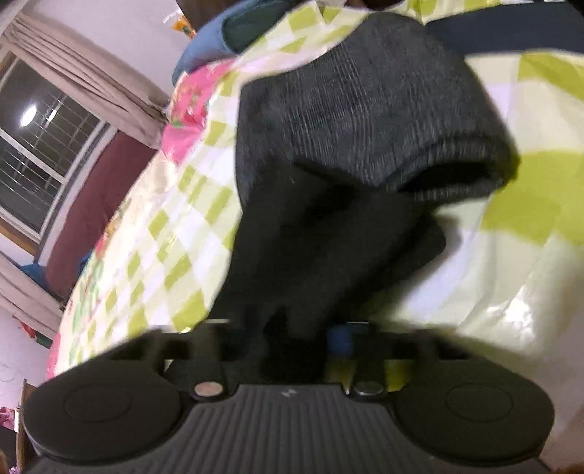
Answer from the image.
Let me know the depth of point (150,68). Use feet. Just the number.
5.9

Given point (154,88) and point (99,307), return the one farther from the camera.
point (154,88)

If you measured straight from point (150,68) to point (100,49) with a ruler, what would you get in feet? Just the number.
2.0

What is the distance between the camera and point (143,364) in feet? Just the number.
0.2

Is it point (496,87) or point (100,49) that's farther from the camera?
point (100,49)

